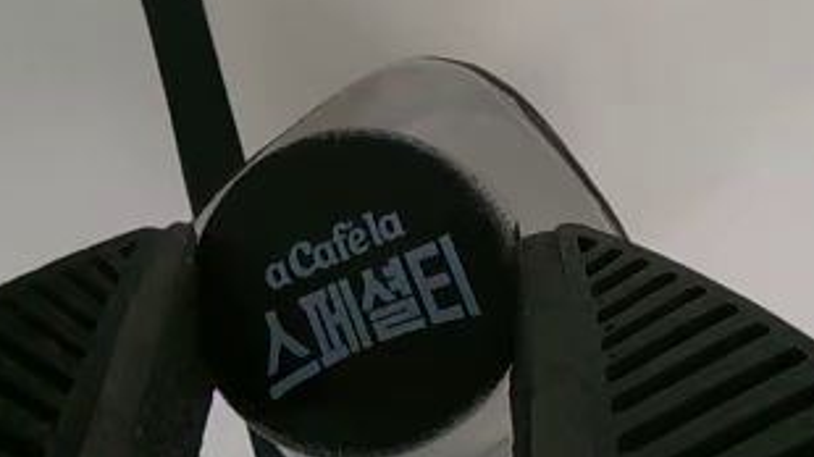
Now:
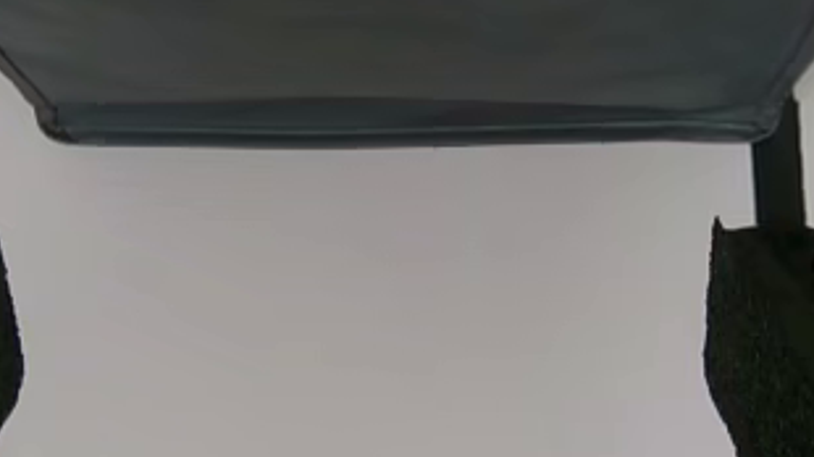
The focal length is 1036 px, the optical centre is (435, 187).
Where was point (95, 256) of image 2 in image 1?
out of view
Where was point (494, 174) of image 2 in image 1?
out of view
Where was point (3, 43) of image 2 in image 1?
out of view
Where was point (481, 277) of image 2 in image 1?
out of view
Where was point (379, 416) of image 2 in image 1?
out of view
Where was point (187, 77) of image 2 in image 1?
out of view
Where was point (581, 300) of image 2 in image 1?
out of view
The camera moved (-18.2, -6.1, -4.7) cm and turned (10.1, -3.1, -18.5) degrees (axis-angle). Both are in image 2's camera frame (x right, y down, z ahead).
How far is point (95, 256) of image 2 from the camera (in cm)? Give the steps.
In image 1: out of view, so can't triangulate
Depth by eye ≈ 40.8 cm
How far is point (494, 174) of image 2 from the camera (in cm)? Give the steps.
In image 1: out of view, so can't triangulate
Depth by eye ≈ 40.7 cm
